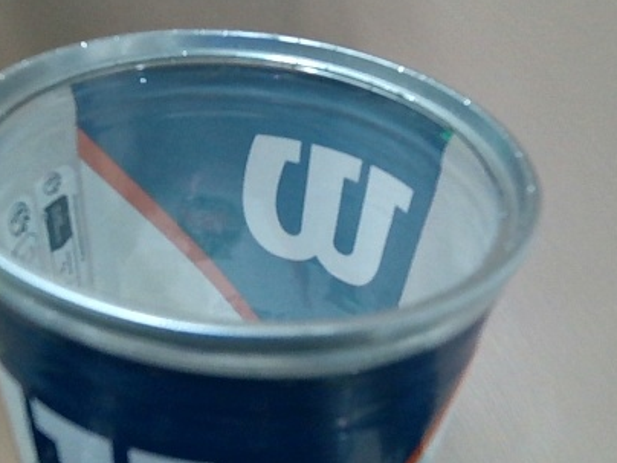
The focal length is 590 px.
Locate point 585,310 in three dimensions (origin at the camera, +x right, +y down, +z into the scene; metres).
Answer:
(0.101, 0.029, 0.223)

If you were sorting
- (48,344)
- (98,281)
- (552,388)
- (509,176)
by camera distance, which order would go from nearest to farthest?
1. (48,344)
2. (98,281)
3. (509,176)
4. (552,388)

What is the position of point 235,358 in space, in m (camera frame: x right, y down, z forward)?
(-0.010, 0.017, 0.081)

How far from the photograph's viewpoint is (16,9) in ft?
0.666

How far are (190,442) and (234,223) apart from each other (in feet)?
0.299

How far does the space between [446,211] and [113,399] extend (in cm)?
10.3

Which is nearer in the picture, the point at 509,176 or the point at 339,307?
the point at 339,307

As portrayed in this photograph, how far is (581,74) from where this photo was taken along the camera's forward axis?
0.671 feet

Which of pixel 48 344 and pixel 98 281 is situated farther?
pixel 98 281

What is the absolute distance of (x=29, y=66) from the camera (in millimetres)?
140

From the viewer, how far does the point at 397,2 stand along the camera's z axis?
0.201 metres

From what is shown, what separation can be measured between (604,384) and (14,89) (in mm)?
222

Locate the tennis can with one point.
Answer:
(234,364)

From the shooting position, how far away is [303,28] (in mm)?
202

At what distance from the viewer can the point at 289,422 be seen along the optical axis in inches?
3.36

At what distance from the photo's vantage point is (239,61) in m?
0.157

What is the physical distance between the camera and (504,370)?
0.753 feet
